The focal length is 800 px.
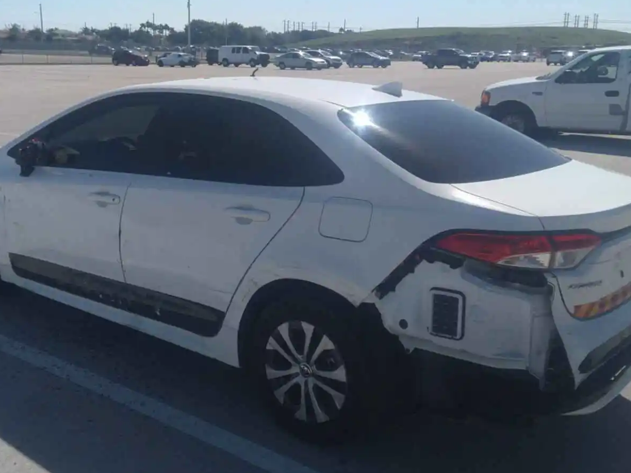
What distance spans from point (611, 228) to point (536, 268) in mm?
550

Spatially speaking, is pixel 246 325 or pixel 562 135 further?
pixel 562 135

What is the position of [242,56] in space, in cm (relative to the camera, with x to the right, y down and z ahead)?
(-638, -1565, 6899)

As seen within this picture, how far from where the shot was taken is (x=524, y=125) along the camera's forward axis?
1596 cm

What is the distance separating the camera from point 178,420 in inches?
167

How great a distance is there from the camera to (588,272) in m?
3.59

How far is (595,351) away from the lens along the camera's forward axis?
11.8 ft

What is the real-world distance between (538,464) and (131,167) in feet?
9.08

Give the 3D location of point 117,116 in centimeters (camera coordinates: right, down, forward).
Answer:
(-129, -79, 518)

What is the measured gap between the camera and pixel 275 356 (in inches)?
159

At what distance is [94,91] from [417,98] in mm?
26657

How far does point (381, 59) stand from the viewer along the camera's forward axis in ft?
253

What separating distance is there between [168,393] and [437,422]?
1493mm

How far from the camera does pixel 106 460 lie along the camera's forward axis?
12.6 ft

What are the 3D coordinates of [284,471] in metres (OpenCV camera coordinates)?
(-0.15, 1.09, 3.81)

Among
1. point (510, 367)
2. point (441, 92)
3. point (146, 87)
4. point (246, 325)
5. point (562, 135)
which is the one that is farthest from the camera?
point (441, 92)

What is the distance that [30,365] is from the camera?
189 inches

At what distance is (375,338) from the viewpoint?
3691 millimetres

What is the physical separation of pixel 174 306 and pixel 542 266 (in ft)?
6.67

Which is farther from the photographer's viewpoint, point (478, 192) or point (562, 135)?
point (562, 135)

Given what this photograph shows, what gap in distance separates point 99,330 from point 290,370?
76.9 inches

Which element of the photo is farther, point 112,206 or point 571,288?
point 112,206

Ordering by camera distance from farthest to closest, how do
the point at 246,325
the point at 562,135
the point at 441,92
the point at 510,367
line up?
the point at 441,92
the point at 562,135
the point at 246,325
the point at 510,367
